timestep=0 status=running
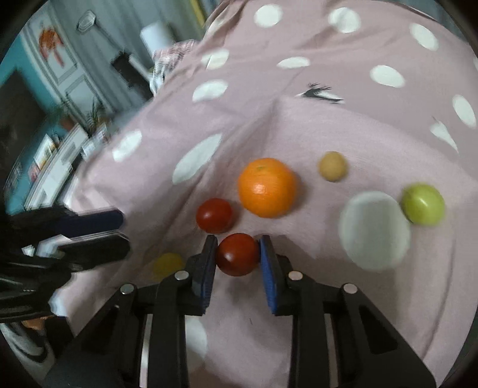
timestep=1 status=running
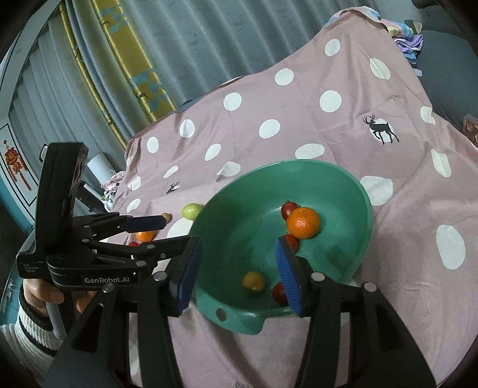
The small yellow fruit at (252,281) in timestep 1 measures 28 mm across.
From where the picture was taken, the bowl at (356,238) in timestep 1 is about 170 mm away.
